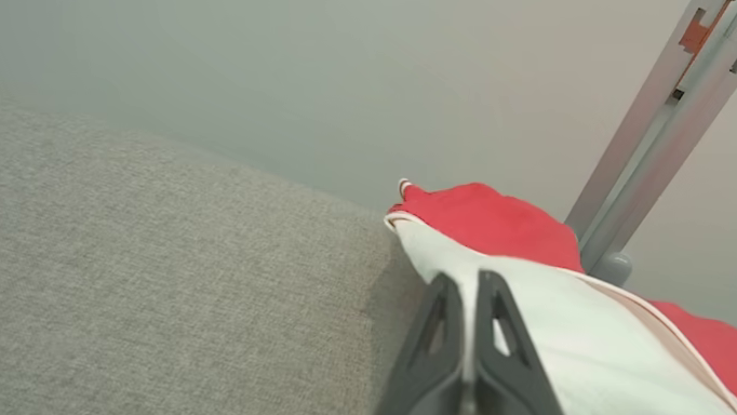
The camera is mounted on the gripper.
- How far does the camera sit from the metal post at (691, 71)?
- 48.2 centimeters
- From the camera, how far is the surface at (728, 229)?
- 53.7 centimeters
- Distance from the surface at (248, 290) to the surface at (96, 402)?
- 6.6 centimeters
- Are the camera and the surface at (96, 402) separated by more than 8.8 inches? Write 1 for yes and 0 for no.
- 0
